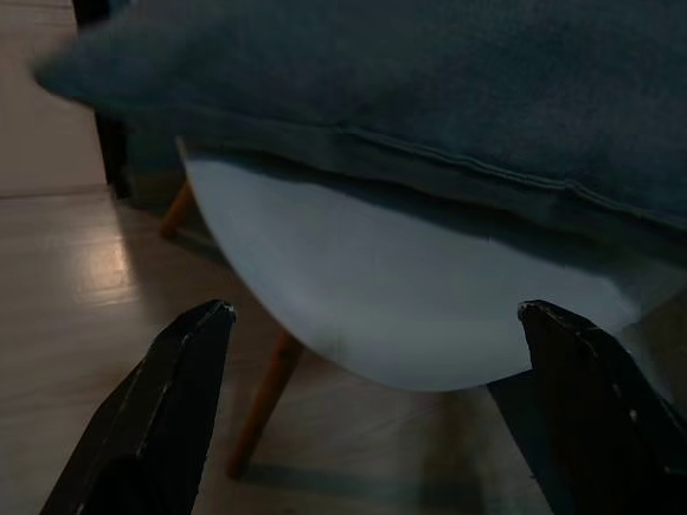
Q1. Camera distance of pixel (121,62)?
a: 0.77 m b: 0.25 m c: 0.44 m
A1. b: 0.25 m

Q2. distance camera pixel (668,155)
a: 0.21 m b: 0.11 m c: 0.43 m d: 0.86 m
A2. a: 0.21 m

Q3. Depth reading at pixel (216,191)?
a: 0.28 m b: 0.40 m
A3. a: 0.28 m

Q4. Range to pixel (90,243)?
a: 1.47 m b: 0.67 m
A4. b: 0.67 m

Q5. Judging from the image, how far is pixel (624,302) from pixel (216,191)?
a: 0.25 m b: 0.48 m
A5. a: 0.25 m

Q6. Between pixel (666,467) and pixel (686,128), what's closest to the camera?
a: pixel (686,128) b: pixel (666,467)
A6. b: pixel (666,467)

